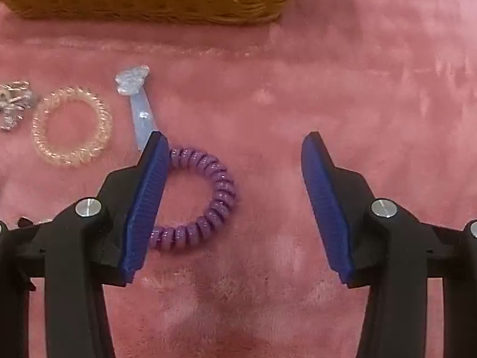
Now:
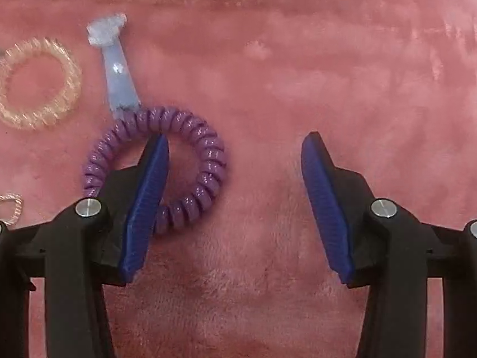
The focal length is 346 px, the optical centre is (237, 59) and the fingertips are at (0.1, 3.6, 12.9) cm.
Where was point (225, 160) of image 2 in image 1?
[234, 191]
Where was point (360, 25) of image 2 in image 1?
[356, 70]
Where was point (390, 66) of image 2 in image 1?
[381, 106]
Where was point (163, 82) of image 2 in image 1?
[182, 127]
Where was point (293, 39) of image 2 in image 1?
[295, 85]
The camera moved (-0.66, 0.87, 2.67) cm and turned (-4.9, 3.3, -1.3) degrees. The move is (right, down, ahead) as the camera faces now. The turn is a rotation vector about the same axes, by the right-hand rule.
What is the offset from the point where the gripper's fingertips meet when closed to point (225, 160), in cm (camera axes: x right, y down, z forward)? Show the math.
In image 1: (234, 191)
Lens distortion: small
Without the rotation = (234, 191) rotated by (4.9, -3.3, 1.3) degrees = (212, 158)
Disparity in x = 212 - 225 = -13 px
Pixels from centre = 212 - 237 = -25 px
Depth = (focal length * move right - pixels from centre * move ahead) / disparity = (346 * (-0.66) - (-25) * 2.67) / (-13) = (-228.36 - (-66.75)) / (-13) = -161.61 / (-13) = 12.4 cm
Right of the camera = (x - centre x) * depth / focal length = (225 - 237) * 12.4 / 346 = -0.4 cm
Down from the camera = (y - centre y) * depth / focal length = (160 - 59) * 12.4 / 346 = 3.6 cm
Offset = (right, down, depth) - fingertips = (-0.4, 3.6, 12.4) - (0.1, 3.6, 12.9) = (-0.5, 0.0, -0.5) cm
Between the fingers? yes
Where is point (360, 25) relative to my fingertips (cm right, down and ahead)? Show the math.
In image 1: (356, 70)
Lens distortion: small
Without the rotation = (356, 70) rotated by (4.9, -3.3, 1.3) degrees = (334, 43)
Disparity in x = 334 - 360 = -26 px
Pixels from centre = 334 - 237 = 97 px
Depth = (focal length * move right - pixels from centre * move ahead) / disparity = (346 * (-0.66) - 97 * 2.67) / (-26) = (-228.36 - 258.99) / (-26) = -487.35 / (-26) = 18.7 cm
Right of the camera ~ 7.0 cm
Down from the camera ~ -1.9 cm
Offset = (right, down, depth) - fingertips = (7.0, -1.9, 18.7) - (0.1, 3.6, 12.9) = (6.9, -5.5, 5.8) cm
Between the fingers? no
